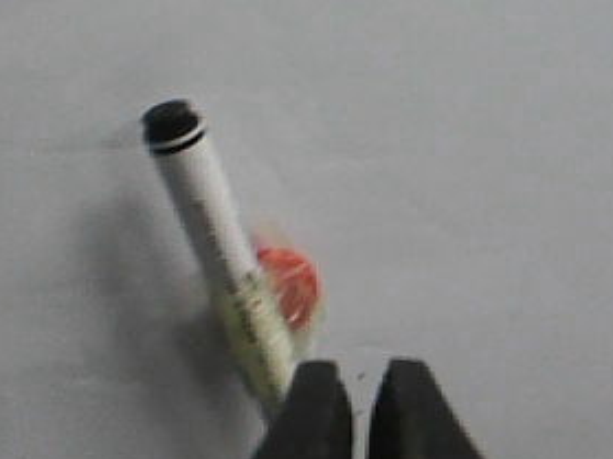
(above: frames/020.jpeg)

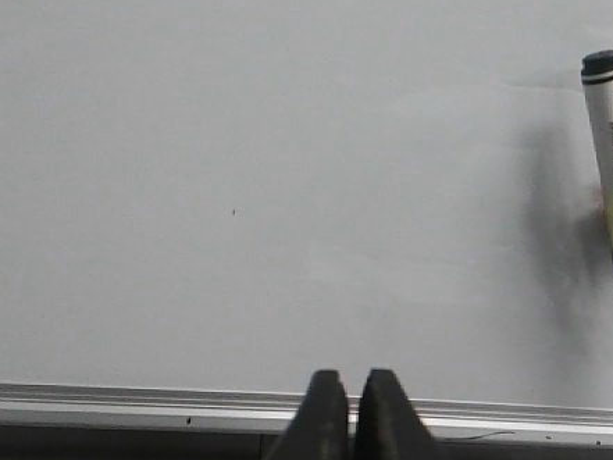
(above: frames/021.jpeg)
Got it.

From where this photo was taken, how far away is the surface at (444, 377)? Roughly 30.6 centimetres from the viewpoint.
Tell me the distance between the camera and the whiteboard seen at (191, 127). Looks like 26.5 centimetres.
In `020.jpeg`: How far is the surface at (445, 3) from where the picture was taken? Depth: 30.8 centimetres.
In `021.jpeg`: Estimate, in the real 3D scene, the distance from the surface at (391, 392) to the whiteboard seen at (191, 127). About 18.6 centimetres.
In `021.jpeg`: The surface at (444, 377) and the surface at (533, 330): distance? Roughly 4.5 centimetres in a straight line.
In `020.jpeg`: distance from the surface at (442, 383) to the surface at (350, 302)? Somewhere around 5.0 centimetres.
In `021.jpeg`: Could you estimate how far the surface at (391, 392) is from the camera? Around 10.0 centimetres.
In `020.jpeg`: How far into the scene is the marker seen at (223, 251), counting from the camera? Somewhere near 29.0 centimetres.
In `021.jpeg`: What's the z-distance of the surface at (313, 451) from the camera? Depth: 8.5 centimetres.
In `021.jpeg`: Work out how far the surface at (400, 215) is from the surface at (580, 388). approx 12.2 centimetres
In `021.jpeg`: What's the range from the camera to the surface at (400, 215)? It's 27.8 centimetres away.
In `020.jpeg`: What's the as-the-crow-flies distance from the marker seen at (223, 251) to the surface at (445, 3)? Around 9.6 centimetres, point to point.
